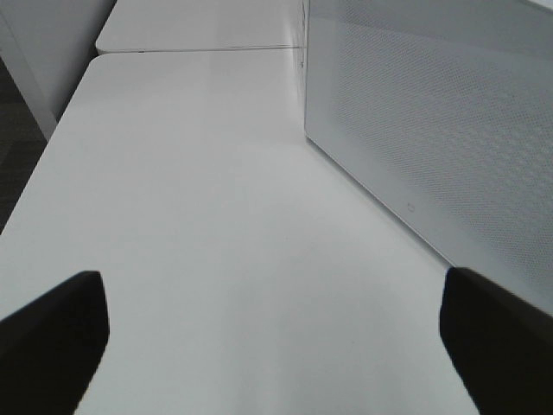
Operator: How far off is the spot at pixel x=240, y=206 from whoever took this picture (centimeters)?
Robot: 42.0 centimeters.
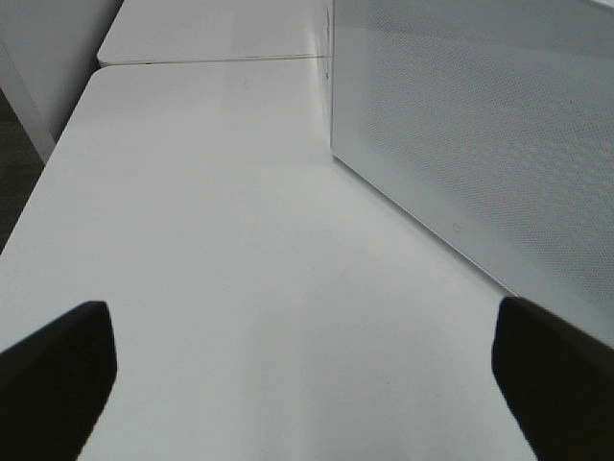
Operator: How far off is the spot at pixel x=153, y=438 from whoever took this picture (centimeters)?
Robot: 35.3 centimeters.
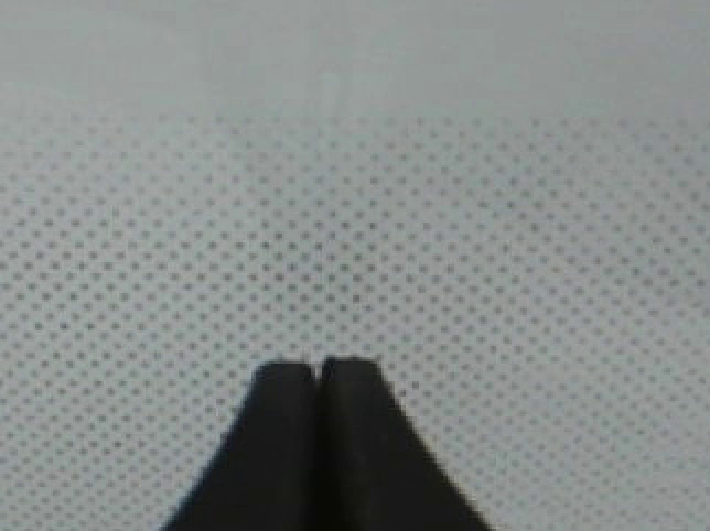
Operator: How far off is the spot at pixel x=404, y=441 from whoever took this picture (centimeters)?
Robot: 10.0 centimeters.
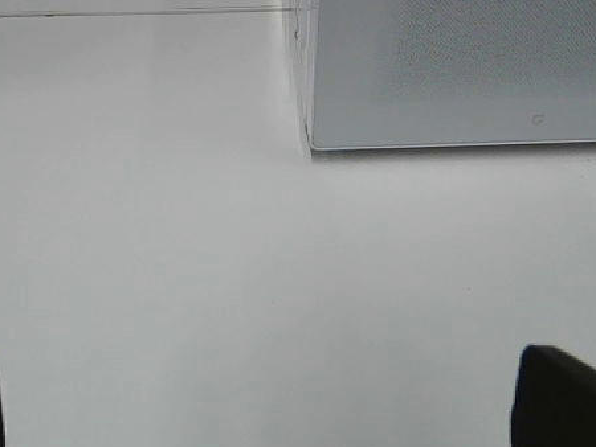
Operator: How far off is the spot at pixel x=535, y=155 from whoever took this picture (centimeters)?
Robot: 46.9 centimeters.
